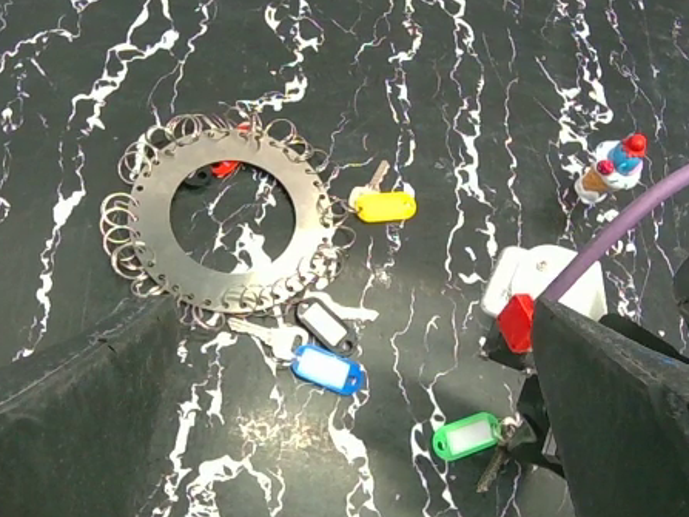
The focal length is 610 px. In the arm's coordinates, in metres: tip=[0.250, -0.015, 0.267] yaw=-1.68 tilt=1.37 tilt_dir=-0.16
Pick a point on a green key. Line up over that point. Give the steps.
Green key: pixel (473, 434)
Going straight down, the gripper lands at: (249, 456)
Error right in the picture ≈ 0.145 m
Error up in the picture ≈ 0.020 m
Picture right, in the arm's axes = (cos(yaw), sin(yaw)) = (cos(-1.68), sin(-1.68)) = (-0.109, -0.994)
Picture up, in the arm's axes = (-sin(yaw), cos(yaw)) = (0.994, -0.109)
Move = error right × picture right + error up × picture up = 0.145 × (-0.109, -0.994) + 0.020 × (0.994, -0.109) = (0.004, -0.146) m
Target = tip + move = (0.250, -0.015) + (0.004, -0.146) = (0.254, -0.161) m
Distance to move = √(0.004² + (-0.146)²) = 0.146 m
Lined up already (within 0.02 m)? 0.146 ≥ 0.02, so no
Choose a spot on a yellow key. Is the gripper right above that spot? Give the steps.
Yellow key: pixel (375, 207)
Going straight down, the gripper lands at: (249, 456)
Error right in the picture ≈ 0.075 m
Error up in the picture ≈ 0.177 m
Picture right, in the arm's axes = (cos(yaw), sin(yaw)) = (cos(-1.68), sin(-1.68)) = (-0.109, -0.994)
Picture up, in the arm's axes = (-sin(yaw), cos(yaw)) = (0.994, -0.109)
Move = error right × picture right + error up × picture up = 0.075 × (-0.109, -0.994) + 0.177 × (0.994, -0.109) = (0.168, -0.094) m
Target = tip + move = (0.250, -0.015) + (0.168, -0.094) = (0.418, -0.109) m
Distance to move = √(0.168² + (-0.094)²) = 0.193 m
Lined up (within 0.02 m)? 0.193 ≥ 0.02, so no
